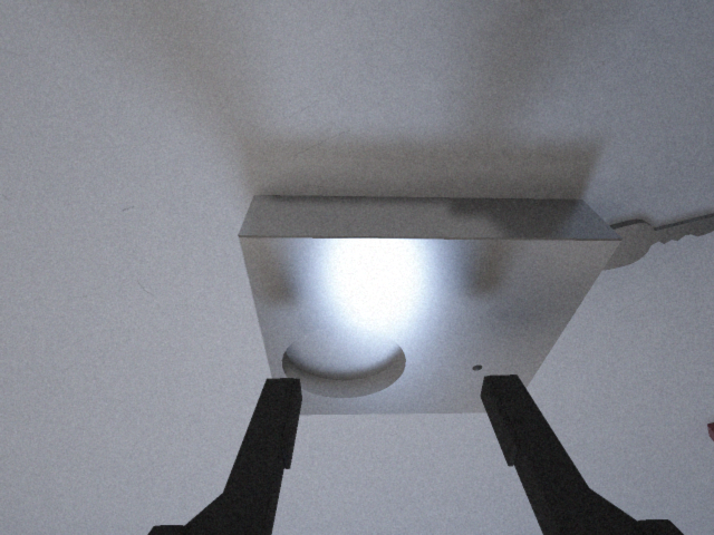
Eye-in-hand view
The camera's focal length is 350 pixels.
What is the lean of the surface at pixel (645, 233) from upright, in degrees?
approx. 90 degrees
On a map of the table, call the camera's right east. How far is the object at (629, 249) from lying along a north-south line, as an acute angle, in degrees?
approx. 74 degrees
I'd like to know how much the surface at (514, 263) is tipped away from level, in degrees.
approx. 0 degrees
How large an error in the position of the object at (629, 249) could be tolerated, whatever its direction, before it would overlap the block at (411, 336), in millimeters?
approx. 12 mm
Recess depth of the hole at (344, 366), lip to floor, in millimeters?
approx. 9 mm
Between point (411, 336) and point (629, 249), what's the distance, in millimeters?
approx. 95 mm
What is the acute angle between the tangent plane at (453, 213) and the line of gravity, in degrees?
approx. 0 degrees
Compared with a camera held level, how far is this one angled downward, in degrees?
approx. 49 degrees
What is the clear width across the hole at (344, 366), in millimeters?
approx. 53 mm
